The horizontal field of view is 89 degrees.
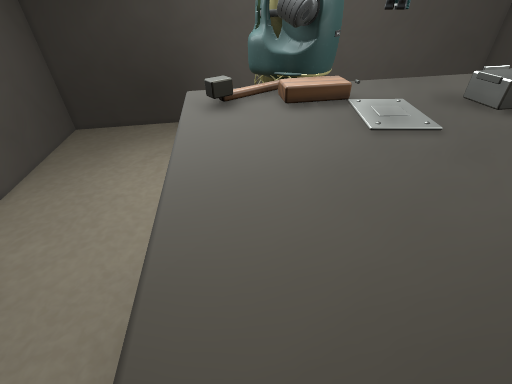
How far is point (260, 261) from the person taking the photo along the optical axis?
299 mm

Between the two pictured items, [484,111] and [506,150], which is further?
[484,111]

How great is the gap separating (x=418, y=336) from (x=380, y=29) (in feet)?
9.987

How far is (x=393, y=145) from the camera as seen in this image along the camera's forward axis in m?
0.531

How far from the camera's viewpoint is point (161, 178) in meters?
1.858

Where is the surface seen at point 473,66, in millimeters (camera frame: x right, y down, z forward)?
(2395, -1382, 2874)

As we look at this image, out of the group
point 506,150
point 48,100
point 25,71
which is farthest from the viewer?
point 48,100

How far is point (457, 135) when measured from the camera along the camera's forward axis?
56.3cm

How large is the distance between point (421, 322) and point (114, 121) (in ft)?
9.870

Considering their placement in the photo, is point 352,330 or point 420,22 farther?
point 420,22

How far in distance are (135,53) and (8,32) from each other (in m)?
0.849

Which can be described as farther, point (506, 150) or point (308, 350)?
point (506, 150)

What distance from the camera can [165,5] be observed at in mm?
2177

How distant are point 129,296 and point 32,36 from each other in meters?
2.399

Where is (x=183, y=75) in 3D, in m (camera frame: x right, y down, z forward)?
(-0.695, -1.117, 2.502)

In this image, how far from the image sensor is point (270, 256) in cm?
30.5

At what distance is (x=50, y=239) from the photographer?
138.9cm

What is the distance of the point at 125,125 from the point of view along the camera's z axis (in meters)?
2.691

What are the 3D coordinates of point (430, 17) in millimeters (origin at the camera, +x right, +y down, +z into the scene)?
(1689, -1689, 2526)

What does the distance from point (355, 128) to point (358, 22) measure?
2465 mm

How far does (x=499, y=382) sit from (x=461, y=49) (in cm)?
362.0

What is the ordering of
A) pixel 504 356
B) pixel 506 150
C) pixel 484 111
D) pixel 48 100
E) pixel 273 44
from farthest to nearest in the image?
pixel 48 100 > pixel 273 44 > pixel 484 111 > pixel 506 150 > pixel 504 356

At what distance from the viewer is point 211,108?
2.454 feet
